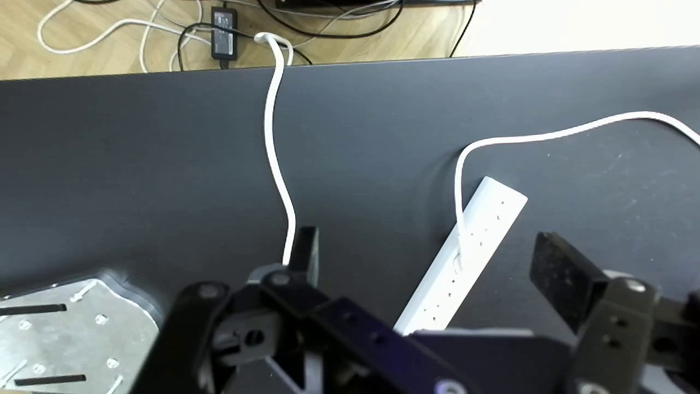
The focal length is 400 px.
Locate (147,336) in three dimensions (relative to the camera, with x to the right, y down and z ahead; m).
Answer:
(-0.279, 0.188, 0.549)

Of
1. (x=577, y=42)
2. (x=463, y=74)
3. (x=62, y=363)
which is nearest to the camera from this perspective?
(x=463, y=74)

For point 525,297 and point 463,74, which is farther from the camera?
point 525,297

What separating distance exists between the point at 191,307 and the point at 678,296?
0.737 m

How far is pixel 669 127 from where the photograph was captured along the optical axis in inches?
20.77

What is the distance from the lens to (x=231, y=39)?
1307 mm

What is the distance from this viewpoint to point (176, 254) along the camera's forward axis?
1.761 feet

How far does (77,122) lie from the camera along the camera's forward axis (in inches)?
19.00

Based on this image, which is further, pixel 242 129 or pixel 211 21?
pixel 211 21

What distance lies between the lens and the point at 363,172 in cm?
52.1

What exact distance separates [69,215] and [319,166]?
0.325m

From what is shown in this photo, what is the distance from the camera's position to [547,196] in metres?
0.545

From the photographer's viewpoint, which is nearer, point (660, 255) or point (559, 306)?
point (559, 306)

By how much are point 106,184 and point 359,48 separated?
107.6cm

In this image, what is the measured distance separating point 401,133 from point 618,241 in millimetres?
352

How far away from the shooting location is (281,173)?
20.27 inches

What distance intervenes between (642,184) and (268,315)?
1.993 feet

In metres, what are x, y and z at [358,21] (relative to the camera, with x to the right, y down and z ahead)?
(0.023, -0.605, 1.370)

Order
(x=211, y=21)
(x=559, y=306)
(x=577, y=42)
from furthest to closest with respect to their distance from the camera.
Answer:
(x=577, y=42)
(x=211, y=21)
(x=559, y=306)

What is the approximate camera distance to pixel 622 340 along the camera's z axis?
8.6cm

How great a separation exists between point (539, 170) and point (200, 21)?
1.219 metres

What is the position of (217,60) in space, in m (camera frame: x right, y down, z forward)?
(-0.443, -0.458, 1.328)

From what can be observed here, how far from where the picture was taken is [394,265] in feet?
1.842
